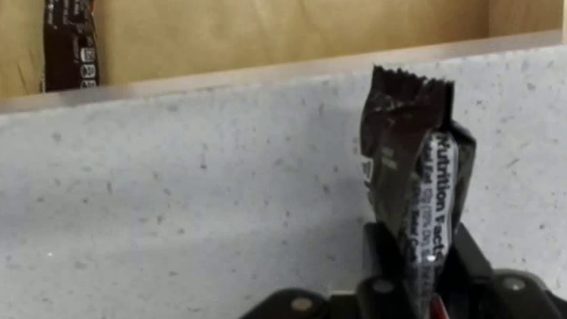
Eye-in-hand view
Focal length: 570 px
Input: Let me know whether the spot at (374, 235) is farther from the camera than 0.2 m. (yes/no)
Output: no
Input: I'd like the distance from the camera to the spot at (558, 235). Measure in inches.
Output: 8.0 in
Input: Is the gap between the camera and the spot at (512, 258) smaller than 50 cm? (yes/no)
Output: yes
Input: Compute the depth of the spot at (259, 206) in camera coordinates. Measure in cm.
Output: 19.8 cm
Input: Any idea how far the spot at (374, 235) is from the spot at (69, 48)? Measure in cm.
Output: 21.9 cm
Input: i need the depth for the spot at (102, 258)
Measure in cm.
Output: 20.2 cm
